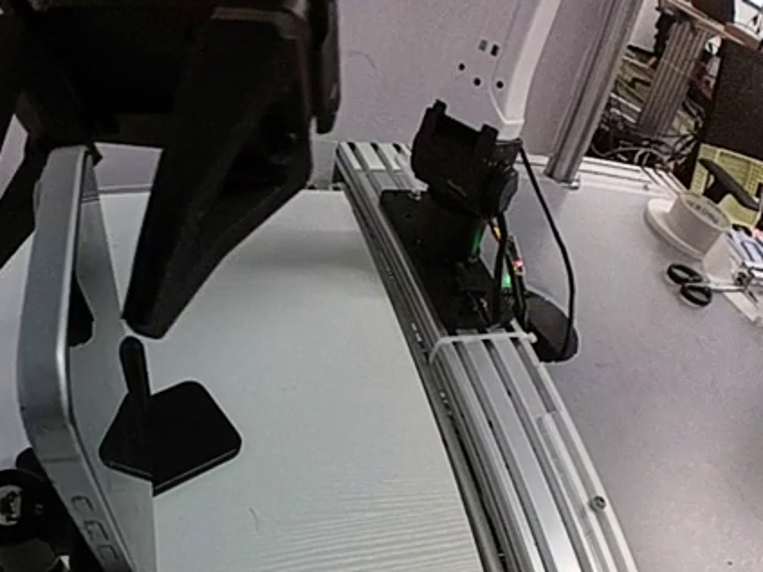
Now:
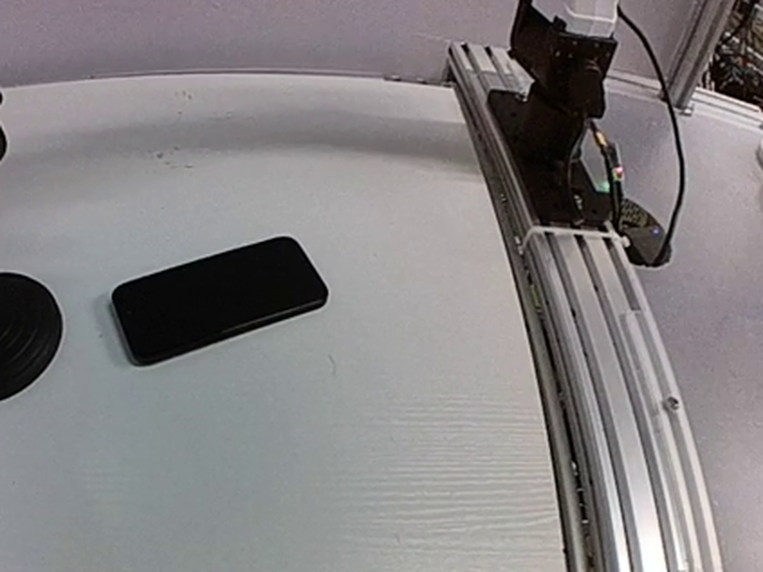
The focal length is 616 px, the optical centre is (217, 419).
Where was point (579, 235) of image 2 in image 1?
[487, 339]
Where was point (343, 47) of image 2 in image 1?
hidden
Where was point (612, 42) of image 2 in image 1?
[520, 141]
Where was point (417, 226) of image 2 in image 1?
[323, 352]
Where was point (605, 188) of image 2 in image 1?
[506, 284]
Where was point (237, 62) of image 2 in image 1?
[121, 179]
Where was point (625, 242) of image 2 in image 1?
[531, 338]
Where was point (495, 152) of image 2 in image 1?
[393, 258]
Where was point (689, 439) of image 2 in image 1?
[620, 536]
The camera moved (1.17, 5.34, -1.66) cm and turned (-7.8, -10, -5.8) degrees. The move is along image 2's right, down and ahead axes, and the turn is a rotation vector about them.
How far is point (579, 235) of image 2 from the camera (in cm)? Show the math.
In image 1: (487, 339)
Lens distortion: too large to triangulate
Depth by eye ≈ 44.2 cm
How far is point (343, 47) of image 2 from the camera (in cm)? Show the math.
In image 1: hidden, so can't triangulate
Depth by eye ≈ 59.3 cm
